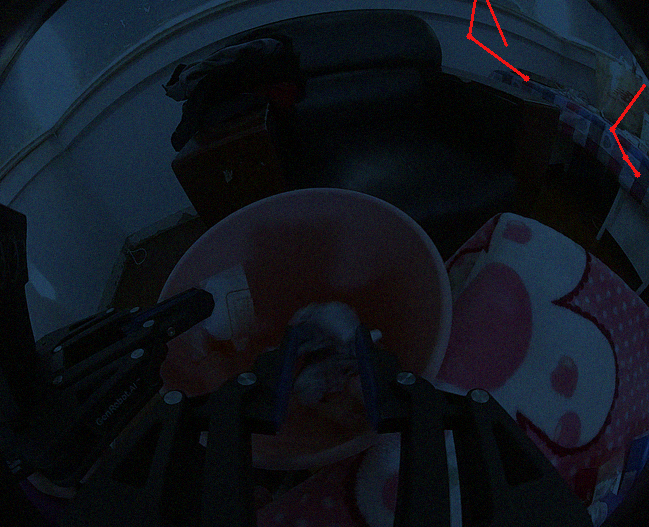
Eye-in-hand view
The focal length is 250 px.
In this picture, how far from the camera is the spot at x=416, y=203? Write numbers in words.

Forty-eight centimetres.

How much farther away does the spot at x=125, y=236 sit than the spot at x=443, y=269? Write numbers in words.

One hundred seven centimetres.

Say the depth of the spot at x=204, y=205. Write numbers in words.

Forty-two centimetres.

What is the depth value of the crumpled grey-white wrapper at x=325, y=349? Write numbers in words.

Twelve centimetres.

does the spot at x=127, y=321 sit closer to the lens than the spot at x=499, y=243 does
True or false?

True.

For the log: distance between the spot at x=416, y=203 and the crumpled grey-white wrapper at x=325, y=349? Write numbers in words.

Forty-four centimetres.

